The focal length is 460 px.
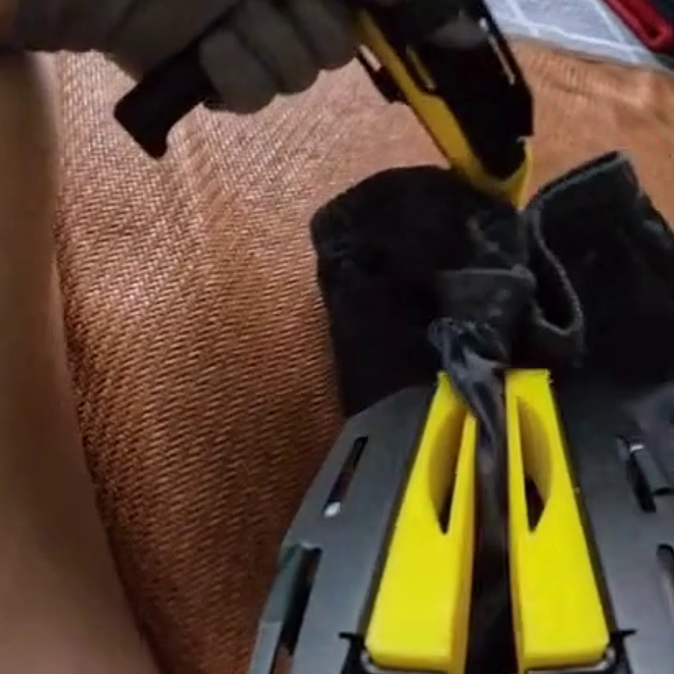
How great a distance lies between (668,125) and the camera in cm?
46.5

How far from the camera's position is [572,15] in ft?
1.660

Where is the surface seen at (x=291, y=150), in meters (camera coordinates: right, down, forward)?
(-0.037, -0.124, 0.309)

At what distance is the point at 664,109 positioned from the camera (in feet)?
1.567

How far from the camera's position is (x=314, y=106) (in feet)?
1.084

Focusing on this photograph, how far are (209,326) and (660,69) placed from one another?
72.5 cm

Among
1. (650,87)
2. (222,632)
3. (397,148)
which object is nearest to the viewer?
(222,632)

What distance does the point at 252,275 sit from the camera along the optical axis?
0.880ft

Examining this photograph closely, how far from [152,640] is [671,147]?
68.6 centimetres

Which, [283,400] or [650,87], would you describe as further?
[650,87]

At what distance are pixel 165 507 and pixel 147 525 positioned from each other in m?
0.013

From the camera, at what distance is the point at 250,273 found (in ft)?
0.879

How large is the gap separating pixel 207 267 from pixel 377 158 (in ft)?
0.471

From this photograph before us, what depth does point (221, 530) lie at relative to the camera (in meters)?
0.218

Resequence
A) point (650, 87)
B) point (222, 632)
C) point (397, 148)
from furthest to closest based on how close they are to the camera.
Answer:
1. point (650, 87)
2. point (397, 148)
3. point (222, 632)

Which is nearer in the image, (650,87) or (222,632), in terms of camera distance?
(222,632)

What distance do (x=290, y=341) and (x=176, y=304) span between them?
6.5 centimetres

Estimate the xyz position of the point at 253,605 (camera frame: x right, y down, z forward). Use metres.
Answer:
(-0.049, 0.127, 0.208)

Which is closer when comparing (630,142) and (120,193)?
(120,193)

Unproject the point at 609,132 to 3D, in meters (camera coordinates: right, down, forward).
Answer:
(0.280, -0.238, 0.418)

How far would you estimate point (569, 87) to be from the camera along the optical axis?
428mm

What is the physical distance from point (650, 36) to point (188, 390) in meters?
0.799

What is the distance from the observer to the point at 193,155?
28.7 centimetres
